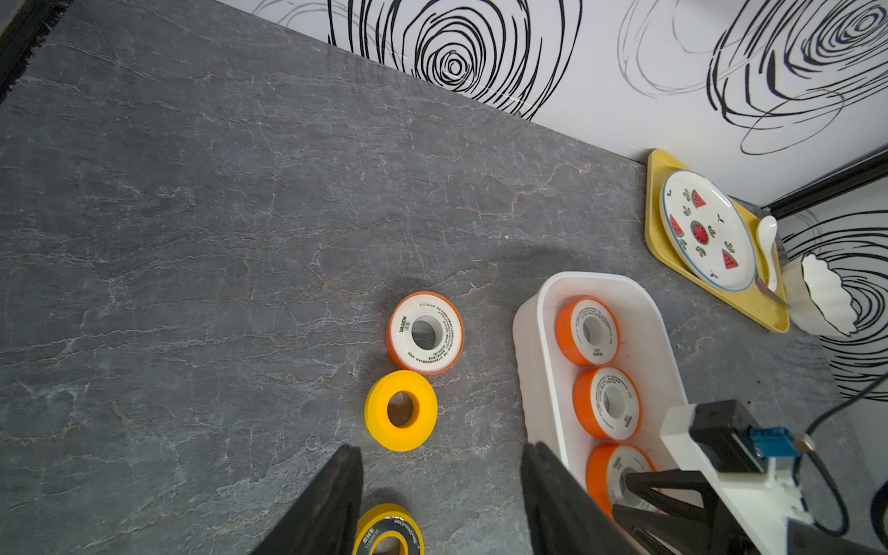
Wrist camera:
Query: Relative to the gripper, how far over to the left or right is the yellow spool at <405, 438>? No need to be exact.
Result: Left: 28 mm
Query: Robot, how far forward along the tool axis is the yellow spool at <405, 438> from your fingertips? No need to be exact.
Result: Approx. 105 mm
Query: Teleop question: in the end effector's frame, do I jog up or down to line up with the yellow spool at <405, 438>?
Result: Down
